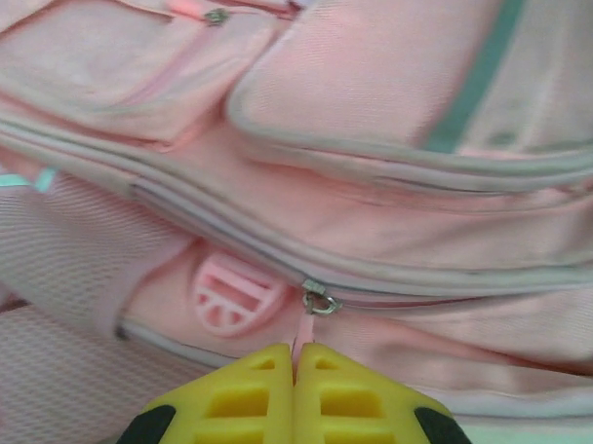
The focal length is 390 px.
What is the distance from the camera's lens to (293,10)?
0.708ft

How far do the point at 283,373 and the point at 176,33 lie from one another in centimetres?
19.8

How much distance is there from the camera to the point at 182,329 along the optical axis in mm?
126

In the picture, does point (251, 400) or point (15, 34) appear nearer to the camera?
point (251, 400)

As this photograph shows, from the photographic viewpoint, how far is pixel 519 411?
0.110 m

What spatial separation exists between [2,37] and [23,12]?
0.021 m

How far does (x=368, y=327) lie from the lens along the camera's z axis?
12.8cm

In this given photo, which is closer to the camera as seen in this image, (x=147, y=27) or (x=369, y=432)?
(x=369, y=432)

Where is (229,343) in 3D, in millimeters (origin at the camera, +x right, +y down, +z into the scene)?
(-22, 40, 125)

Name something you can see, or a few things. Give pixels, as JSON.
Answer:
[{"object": "metal slider", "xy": [322, 304]}]

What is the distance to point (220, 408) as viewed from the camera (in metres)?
0.071

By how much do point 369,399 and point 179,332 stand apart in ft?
0.251

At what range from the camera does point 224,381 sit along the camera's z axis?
2.86 inches

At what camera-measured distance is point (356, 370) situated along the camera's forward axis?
7.7cm

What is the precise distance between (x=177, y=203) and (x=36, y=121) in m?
0.094

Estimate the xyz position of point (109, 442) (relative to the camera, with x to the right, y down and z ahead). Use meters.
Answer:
(-0.059, 0.070, 0.118)

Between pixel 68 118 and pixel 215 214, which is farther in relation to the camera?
pixel 68 118

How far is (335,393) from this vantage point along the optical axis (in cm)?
7.1
